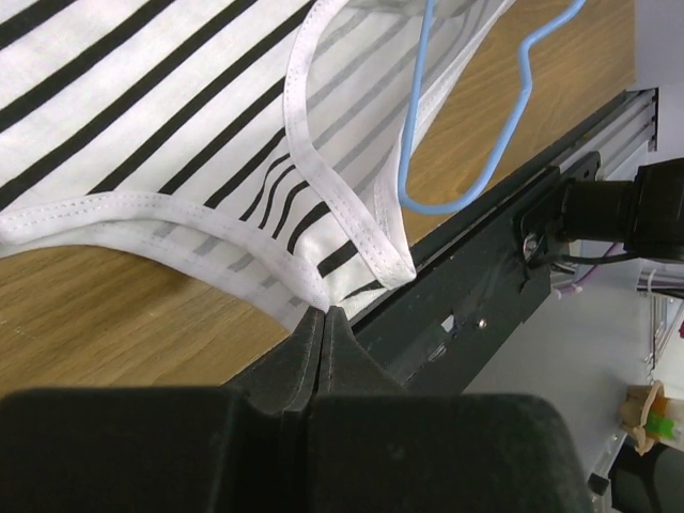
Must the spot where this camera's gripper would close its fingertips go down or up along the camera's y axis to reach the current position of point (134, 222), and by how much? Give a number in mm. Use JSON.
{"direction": "up", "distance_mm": 35}

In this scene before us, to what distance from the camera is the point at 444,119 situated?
30.8 centimetres

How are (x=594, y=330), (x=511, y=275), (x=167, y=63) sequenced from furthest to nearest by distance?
(x=594, y=330) → (x=511, y=275) → (x=167, y=63)

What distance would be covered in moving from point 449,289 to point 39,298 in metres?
0.275

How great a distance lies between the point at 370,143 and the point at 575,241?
1.025 feet

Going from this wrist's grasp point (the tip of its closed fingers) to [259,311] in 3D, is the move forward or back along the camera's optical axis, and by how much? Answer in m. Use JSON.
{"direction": "forward", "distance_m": 0.079}

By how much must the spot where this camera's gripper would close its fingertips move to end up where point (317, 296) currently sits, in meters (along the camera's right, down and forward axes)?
(-0.004, -0.006, 0.006)

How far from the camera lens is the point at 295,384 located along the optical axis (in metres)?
0.079

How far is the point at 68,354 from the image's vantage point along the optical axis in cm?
17.0

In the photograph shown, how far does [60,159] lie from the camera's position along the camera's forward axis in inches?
6.20

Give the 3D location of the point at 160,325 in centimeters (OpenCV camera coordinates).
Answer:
(-8.5, 3.0, 19.3)

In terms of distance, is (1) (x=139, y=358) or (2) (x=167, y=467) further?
(1) (x=139, y=358)

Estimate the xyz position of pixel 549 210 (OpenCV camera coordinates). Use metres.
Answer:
(0.208, -0.052, 0.422)

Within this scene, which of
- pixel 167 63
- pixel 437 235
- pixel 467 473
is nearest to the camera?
pixel 467 473

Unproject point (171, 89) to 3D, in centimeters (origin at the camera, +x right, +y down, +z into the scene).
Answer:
(-7.5, -7.5, 18.1)

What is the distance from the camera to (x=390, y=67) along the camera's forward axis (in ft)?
0.829

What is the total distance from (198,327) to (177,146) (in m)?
0.086

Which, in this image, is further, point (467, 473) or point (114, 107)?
point (114, 107)

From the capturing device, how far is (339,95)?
239mm

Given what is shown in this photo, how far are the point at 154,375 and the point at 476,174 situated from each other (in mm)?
278

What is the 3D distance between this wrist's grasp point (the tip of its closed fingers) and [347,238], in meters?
0.032

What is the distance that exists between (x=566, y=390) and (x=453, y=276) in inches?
12.76

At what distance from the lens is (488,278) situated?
38.1 centimetres

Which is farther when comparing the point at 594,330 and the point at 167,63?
the point at 594,330

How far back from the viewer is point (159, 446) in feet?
0.101

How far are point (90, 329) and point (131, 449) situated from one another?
0.171 meters

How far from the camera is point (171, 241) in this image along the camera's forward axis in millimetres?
188
